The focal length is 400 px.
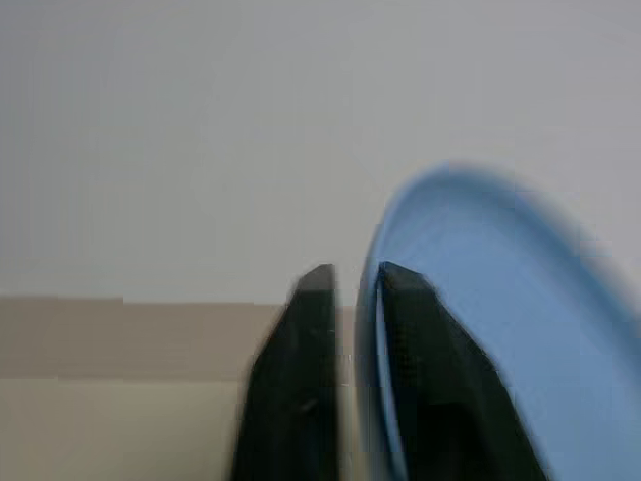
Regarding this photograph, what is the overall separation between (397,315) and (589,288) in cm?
17.8

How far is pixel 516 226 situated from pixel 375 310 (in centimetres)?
13.1

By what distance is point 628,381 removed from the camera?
0.607 feet

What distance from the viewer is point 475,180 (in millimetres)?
180

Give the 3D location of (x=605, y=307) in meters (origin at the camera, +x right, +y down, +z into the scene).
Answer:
(0.144, 0.034, 0.200)

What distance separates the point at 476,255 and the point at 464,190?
0.096 feet

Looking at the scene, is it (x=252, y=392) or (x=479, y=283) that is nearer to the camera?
(x=252, y=392)

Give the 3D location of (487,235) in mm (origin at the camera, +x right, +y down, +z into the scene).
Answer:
(74, -2, 176)

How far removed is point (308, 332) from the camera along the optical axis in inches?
2.77

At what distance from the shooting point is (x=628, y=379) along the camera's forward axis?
0.185 metres

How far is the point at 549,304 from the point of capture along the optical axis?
18.9 cm

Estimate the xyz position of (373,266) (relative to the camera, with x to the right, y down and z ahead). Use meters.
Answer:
(0.013, 0.006, 0.098)

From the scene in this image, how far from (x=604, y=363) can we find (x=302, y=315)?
184 mm

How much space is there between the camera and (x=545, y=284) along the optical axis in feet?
0.628

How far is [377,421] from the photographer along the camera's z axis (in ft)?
0.259

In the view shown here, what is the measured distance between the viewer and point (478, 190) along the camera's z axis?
0.181 metres

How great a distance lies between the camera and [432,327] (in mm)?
71

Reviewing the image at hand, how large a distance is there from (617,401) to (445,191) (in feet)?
0.407
